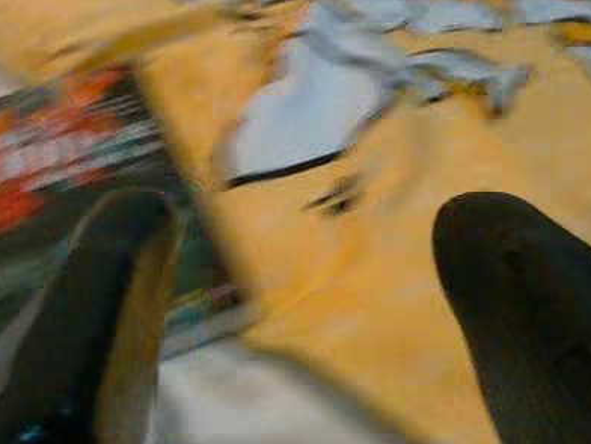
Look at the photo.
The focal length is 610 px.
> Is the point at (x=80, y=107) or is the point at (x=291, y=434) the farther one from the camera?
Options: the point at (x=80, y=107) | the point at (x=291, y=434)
the point at (x=80, y=107)
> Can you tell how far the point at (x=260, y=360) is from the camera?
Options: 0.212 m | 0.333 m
0.212 m
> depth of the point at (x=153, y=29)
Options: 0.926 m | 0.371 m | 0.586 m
0.371 m
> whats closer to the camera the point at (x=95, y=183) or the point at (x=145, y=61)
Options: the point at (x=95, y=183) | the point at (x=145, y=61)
the point at (x=95, y=183)
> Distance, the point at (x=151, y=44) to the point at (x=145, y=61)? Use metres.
0.018 m
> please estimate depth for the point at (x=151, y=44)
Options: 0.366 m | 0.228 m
0.366 m
